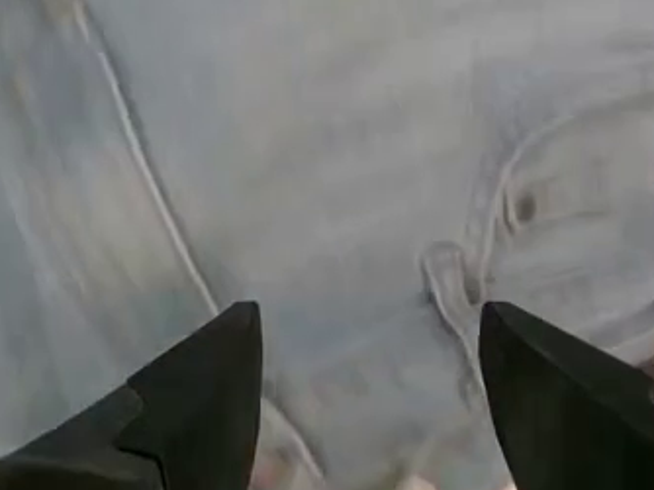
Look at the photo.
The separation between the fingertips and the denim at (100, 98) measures 123 mm.
